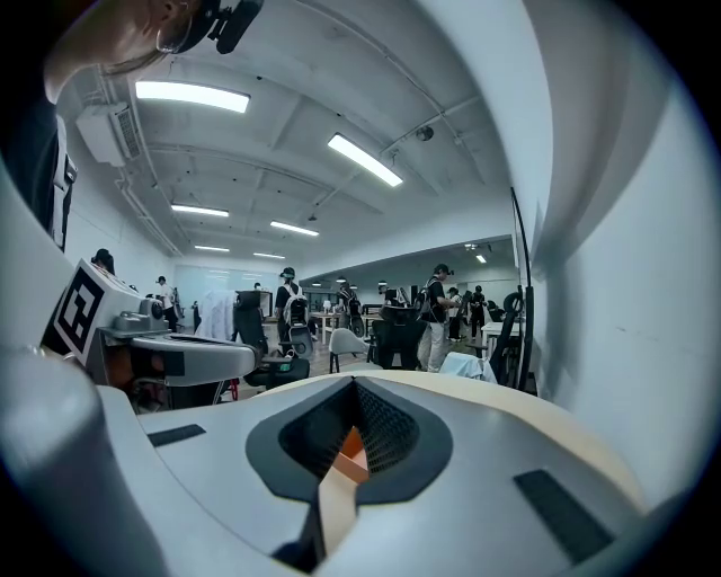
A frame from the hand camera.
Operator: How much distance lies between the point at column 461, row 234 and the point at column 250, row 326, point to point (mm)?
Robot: 3330 mm
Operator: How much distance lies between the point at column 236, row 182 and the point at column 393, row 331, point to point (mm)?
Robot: 4246 mm
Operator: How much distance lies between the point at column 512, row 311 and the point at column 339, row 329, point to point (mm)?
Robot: 1618 mm
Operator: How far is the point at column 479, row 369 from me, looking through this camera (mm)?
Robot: 1033 mm
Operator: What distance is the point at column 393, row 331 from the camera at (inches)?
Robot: 60.6 in
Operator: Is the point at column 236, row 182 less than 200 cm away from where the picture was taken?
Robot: no
